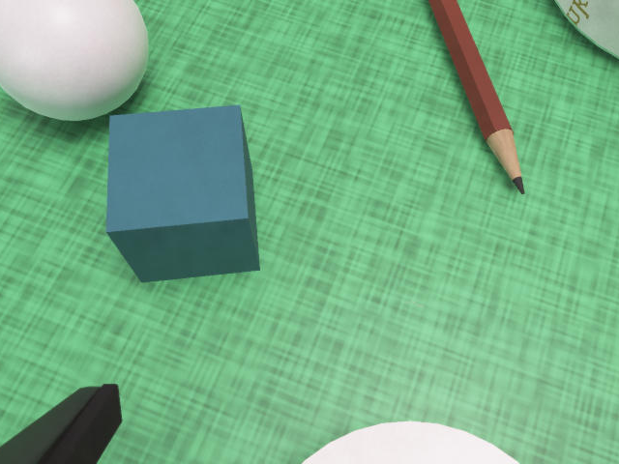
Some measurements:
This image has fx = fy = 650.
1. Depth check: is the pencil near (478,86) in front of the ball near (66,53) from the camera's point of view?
no
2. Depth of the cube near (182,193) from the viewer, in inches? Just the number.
6.0
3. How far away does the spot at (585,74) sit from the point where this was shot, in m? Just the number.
0.203
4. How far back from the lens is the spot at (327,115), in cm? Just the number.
19.8
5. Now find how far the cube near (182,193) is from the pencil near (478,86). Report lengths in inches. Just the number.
3.7
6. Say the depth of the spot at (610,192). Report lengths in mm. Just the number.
185
